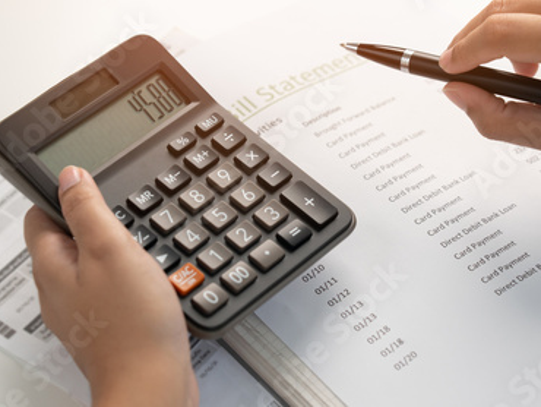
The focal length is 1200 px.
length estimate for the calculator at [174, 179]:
14cm
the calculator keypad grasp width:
9cm
